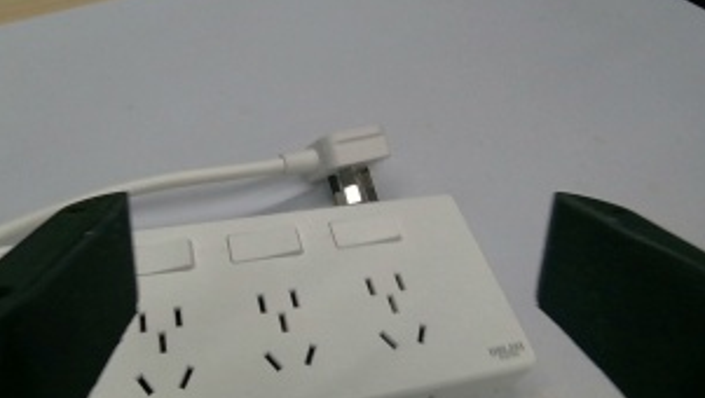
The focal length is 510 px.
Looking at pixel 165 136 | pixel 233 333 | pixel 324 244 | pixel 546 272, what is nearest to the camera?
pixel 546 272

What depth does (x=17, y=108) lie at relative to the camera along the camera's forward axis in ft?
0.866

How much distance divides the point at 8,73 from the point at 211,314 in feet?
0.698

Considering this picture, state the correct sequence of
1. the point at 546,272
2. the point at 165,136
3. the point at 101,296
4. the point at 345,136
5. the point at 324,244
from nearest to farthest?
the point at 101,296 < the point at 546,272 < the point at 324,244 < the point at 345,136 < the point at 165,136

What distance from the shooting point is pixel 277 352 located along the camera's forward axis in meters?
0.178

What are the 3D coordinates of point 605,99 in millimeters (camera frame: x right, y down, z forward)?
(168, -66, 359)

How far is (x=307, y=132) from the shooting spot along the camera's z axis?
0.953 feet

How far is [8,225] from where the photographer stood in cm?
20.0

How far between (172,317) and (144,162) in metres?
0.107

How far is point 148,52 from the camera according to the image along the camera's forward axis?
12.30 inches

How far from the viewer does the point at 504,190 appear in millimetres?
284

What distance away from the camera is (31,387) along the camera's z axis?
2.44 inches

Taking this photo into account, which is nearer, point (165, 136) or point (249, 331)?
point (249, 331)

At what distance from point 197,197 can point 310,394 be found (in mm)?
120

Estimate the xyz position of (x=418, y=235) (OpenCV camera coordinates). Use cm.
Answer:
(2.7, 1.6, 22.1)

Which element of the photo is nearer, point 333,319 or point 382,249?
point 333,319

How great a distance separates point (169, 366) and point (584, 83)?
12.94 inches

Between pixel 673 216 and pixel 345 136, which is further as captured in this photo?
pixel 673 216

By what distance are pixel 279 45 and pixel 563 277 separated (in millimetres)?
281

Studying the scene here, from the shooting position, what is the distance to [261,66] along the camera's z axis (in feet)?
1.055

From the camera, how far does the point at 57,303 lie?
0.224 ft

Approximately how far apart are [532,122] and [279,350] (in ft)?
0.743

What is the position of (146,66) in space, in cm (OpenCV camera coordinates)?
(-12.7, -8.1, 30.3)
